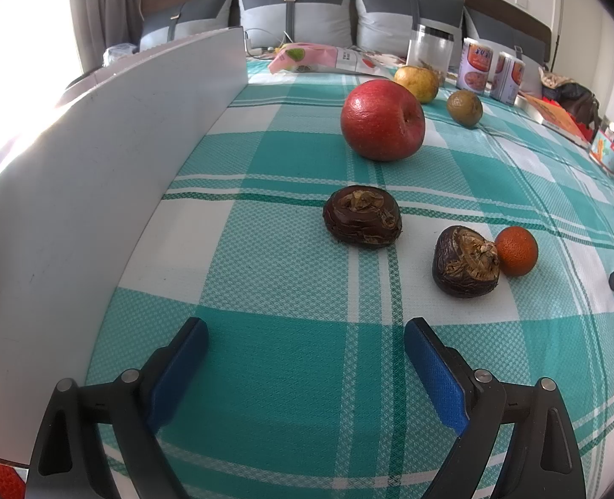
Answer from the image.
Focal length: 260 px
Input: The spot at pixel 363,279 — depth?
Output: 132 millimetres
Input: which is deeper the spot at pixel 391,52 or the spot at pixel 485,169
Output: the spot at pixel 391,52
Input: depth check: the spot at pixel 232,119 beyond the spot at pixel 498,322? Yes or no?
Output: yes
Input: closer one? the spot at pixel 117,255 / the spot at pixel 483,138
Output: the spot at pixel 117,255
